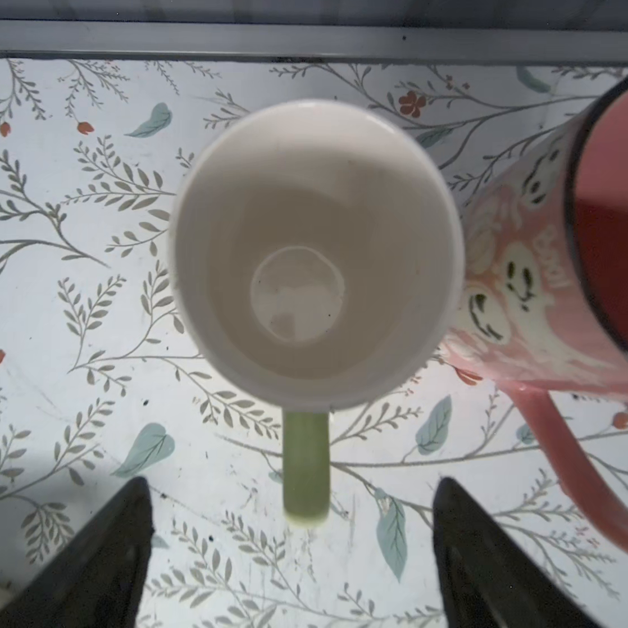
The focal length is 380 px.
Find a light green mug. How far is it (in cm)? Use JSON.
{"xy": [288, 329], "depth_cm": 19.5}
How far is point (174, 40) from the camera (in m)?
0.23
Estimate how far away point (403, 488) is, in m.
0.19
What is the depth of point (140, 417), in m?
0.19
